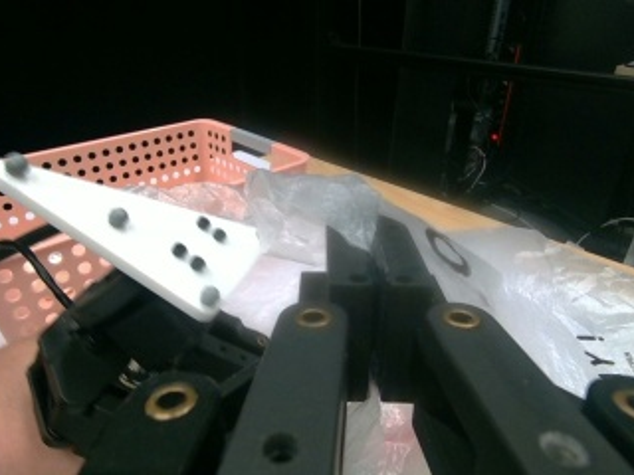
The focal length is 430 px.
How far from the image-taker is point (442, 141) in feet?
5.484

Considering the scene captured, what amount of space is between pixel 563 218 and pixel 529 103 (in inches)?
19.02

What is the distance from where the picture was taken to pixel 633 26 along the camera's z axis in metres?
1.463

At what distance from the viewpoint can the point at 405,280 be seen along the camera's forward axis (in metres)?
0.078

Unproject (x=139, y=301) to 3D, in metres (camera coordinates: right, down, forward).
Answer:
(-0.058, 0.021, 0.141)

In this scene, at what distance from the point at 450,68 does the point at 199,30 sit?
2.117 feet

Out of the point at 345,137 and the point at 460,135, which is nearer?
the point at 345,137

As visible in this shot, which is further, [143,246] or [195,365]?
[195,365]

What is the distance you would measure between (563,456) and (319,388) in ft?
0.092

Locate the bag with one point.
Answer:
[306, 202]

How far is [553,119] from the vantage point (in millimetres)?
1628

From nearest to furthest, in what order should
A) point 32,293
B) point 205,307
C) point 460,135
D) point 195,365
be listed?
point 205,307 → point 195,365 → point 32,293 → point 460,135

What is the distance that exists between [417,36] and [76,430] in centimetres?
153.6

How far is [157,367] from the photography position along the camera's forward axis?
0.499 feet

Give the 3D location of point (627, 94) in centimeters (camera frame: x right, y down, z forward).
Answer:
(62.6, -29.0, 84.7)

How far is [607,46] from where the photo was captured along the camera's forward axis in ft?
5.067

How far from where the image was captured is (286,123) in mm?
1408

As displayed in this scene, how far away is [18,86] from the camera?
0.836m
